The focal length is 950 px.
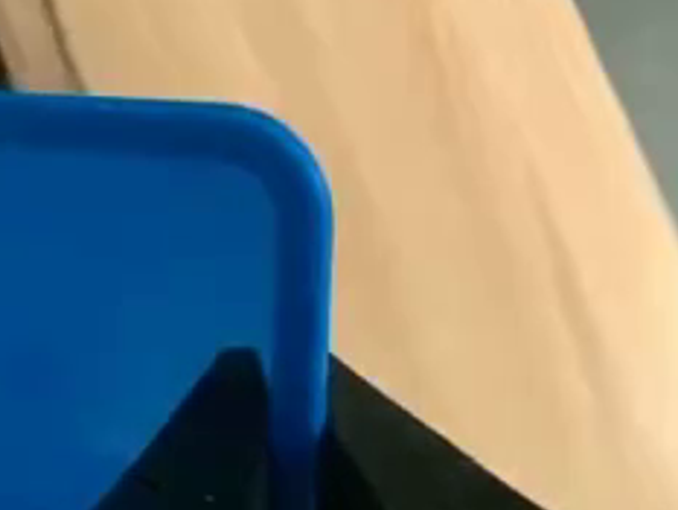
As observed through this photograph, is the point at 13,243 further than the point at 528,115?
No

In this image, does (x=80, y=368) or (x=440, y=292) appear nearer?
(x=80, y=368)

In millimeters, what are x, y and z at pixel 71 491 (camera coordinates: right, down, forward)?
(-47, 41, 161)

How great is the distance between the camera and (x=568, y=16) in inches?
14.82

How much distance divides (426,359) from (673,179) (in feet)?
4.985

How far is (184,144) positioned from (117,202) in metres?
0.056

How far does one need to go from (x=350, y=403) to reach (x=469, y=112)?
269 mm

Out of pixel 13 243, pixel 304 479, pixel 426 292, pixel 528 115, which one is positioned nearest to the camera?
pixel 304 479

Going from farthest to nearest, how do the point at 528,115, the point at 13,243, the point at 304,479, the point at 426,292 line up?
the point at 528,115 → the point at 426,292 → the point at 13,243 → the point at 304,479

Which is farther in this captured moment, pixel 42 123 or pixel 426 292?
pixel 426 292

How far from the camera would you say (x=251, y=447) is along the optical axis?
0.259 feet

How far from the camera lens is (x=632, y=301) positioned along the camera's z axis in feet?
1.166

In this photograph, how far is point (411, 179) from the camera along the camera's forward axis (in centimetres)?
33.2

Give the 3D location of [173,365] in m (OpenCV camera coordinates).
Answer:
(-0.027, 0.018, 0.152)

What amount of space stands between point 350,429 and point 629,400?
0.279 meters

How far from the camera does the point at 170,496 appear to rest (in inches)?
2.72

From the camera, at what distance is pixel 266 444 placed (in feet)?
0.270

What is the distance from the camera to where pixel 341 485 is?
0.078 metres

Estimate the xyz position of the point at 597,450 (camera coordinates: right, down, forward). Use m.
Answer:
(0.085, 0.065, 0.335)

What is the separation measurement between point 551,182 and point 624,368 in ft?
0.228

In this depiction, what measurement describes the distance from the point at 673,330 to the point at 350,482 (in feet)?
1.004

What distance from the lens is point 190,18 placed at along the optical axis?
1.028 ft

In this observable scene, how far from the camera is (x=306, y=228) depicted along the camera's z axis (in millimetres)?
87
